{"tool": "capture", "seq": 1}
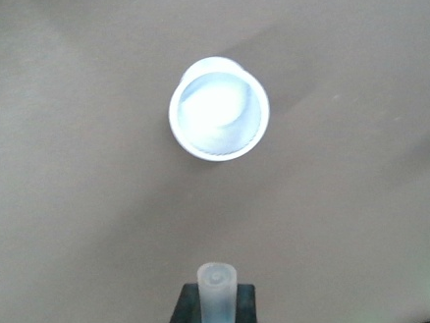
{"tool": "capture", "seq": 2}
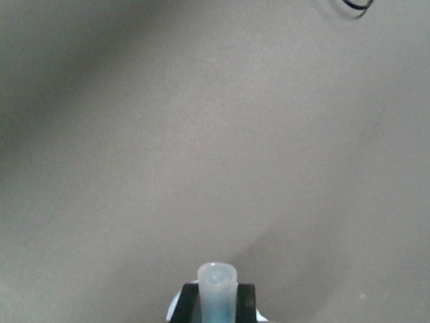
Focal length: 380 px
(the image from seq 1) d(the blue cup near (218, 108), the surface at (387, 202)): 271 mm
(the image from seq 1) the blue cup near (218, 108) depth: 443 mm
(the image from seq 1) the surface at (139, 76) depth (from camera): 433 mm
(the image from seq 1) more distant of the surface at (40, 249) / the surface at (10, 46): the surface at (40, 249)
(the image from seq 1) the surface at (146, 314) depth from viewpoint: 565 mm
